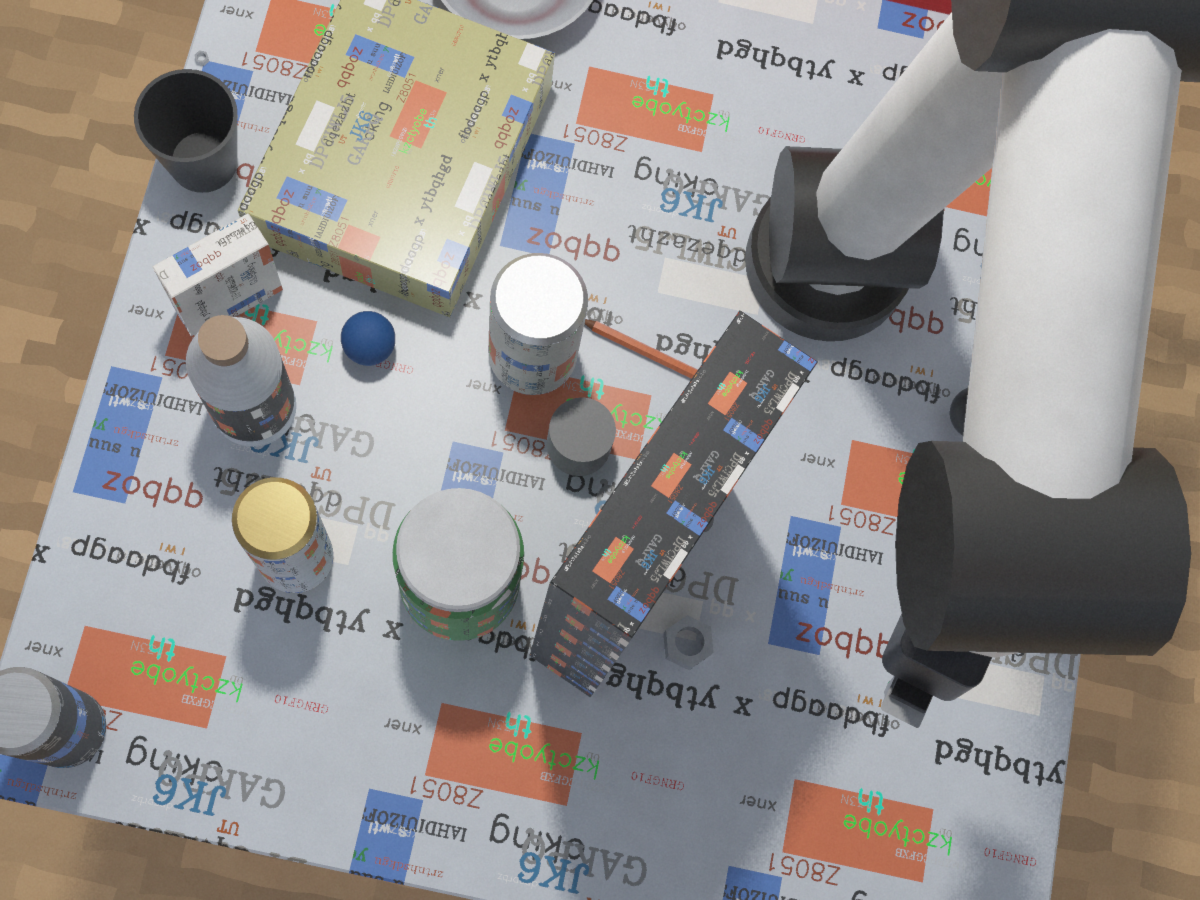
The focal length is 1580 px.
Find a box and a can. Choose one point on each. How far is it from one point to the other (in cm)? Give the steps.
Box: at (220, 274), depth ~ 107.9 cm
Can: at (283, 534), depth ~ 98.7 cm
Offset across the image ~ 18.4 cm
Depth offset = 107.9 - 98.7 = 9.2 cm
Distance = sqrt(offset across the image**2 + depth offset**2) = sqrt(18.4**2 + 9.2**2) = 20.6 cm
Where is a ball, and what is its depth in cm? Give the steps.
Position in the image: (368, 338)
Opposite edges: (348, 319), (386, 357)
Span in pixels = sqrt((386 - 348)**2 + (357 - 319)**2) = 54 px
Real span ~ 3.8 cm
Distance = focal length * real span / span in pixels = 1580 * 3.8 / 54 = 111.2 cm
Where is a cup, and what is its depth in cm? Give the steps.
Position in the image: (190, 128)
Opposite edges: (186, 69), (186, 188)
Span in pixels = 188 - 69 = 119 px
Real span ~ 8.6 cm
Distance = focal length * real span / span in pixels = 1580 * 8.6 / 119 = 114.2 cm
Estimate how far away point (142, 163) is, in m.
2.071
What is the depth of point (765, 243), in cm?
117.1
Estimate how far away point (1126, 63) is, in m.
0.644
